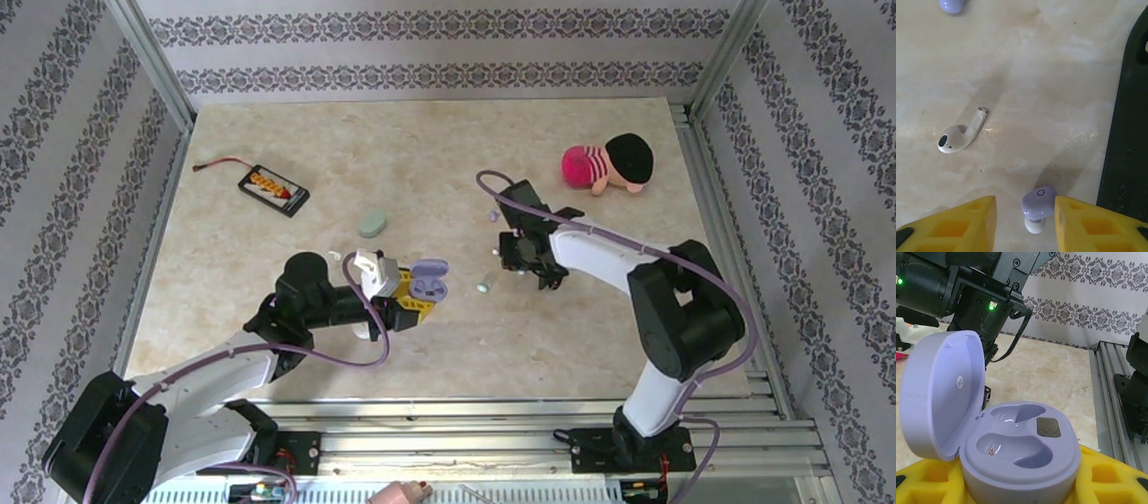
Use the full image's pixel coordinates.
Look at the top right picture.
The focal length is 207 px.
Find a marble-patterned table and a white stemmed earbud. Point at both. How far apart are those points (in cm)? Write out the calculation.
Marble-patterned table: at (1067, 63), depth ≈ 11.9 cm
White stemmed earbud: at (959, 136), depth ≈ 11.3 cm
Gap across the image ≈ 7.3 cm
Depth gap = 11.9 − 11.3 = 0.6 cm
Straight-line distance = √(gap across the image² + depth gap²) = √(7.3² + 0.6²) = 7.3 cm
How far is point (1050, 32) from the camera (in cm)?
11.9
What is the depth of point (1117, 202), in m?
0.10
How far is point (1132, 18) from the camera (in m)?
0.12
